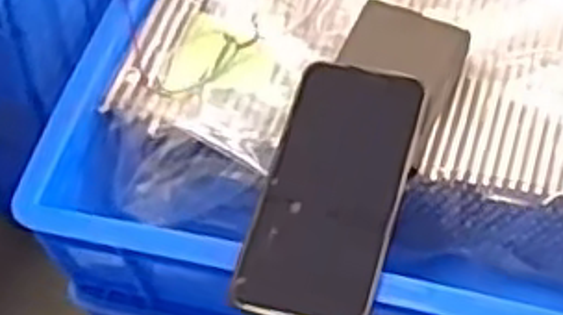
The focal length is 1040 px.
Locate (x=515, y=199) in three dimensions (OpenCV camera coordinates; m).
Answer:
(0.138, 0.025, 0.606)

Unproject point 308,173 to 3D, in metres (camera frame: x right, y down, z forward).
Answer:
(0.015, 0.009, 0.588)

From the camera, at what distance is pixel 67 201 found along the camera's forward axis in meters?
0.656

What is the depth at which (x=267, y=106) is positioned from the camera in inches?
25.67

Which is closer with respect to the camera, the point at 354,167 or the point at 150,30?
the point at 354,167

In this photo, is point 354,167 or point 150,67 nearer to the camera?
point 354,167

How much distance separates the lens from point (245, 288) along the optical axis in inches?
21.64

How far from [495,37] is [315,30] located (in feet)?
0.384

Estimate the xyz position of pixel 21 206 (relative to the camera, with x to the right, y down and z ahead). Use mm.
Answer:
(-147, 28, 613)

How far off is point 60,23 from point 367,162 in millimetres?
375

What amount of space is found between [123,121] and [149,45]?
0.054 metres

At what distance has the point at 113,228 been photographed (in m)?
0.649

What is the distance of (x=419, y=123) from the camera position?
597 millimetres

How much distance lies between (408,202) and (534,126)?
0.090 meters

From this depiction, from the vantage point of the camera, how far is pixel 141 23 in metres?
0.699

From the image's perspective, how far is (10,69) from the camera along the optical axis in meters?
0.870

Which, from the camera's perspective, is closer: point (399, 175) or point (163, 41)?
point (399, 175)

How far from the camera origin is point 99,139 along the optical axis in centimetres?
67.2

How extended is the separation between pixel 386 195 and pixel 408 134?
0.040 m

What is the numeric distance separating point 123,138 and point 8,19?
0.591ft

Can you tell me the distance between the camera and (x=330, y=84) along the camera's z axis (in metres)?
0.611
